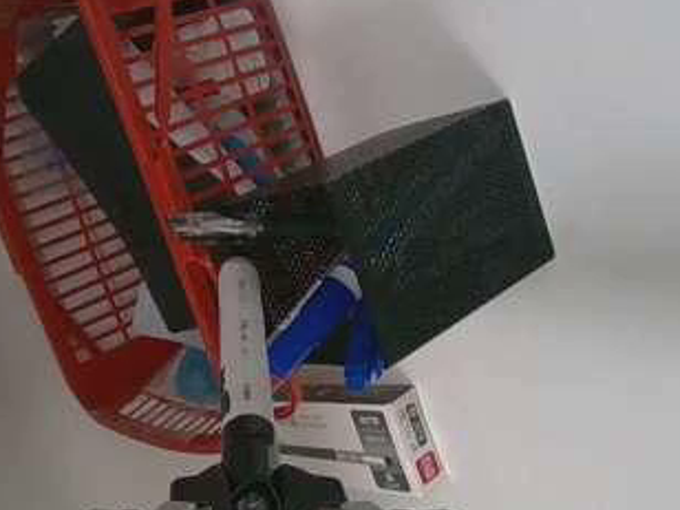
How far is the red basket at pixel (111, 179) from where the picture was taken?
0.453 metres, roughly.
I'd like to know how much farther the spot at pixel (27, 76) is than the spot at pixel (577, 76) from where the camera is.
Just about 0.119 metres.
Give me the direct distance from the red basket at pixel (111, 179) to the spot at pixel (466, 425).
It's about 0.225 metres.
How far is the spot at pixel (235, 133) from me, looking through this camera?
Somewhere near 0.405 metres.
